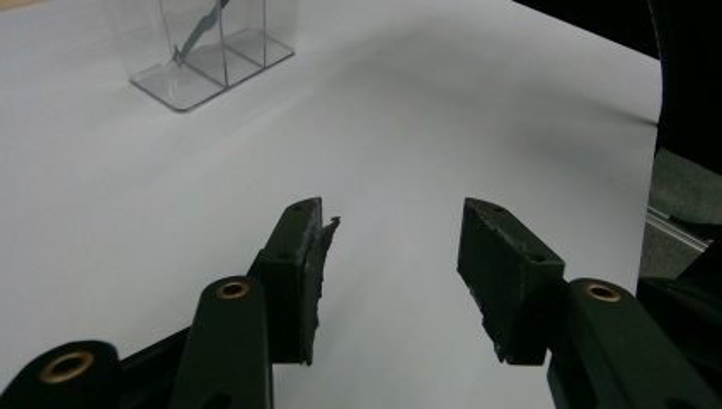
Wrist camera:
### closest to cam between pixel <579, 80> and the organizer at <205, 51>?
A: the organizer at <205, 51>
B: pixel <579, 80>
A

### How far is pixel <278, 319> from me, looking through this camera?
A: 37 millimetres
B: 76 millimetres
B

### Check which of pixel <365, 391> and pixel <528, 86> is farther from the camera.
A: pixel <528, 86>
B: pixel <365, 391>
A

### I'd like the distance from the camera to pixel <419, 108>.
A: 182 millimetres
B: 61 millimetres
C: 105 millimetres
D: 314 millimetres
D

### Estimate how far pixel <96, 29> lies from the organizer at <205, 51> in the physical scene.
A: 66 millimetres
B: 135 millimetres
B

### Seen from the camera, which is farther off, pixel <256, 152> or pixel <96, 29>?
A: pixel <256, 152>
B: pixel <96, 29>
B

### What distance is there between pixel <256, 152> and pixel <278, 319>?
A: 333 millimetres
B: 190 millimetres
B

### How far do you reckon pixel <528, 86> is from pixel <579, 80>?
A: 19 millimetres
B: 38 millimetres
C: 74 millimetres
D: 143 millimetres
C

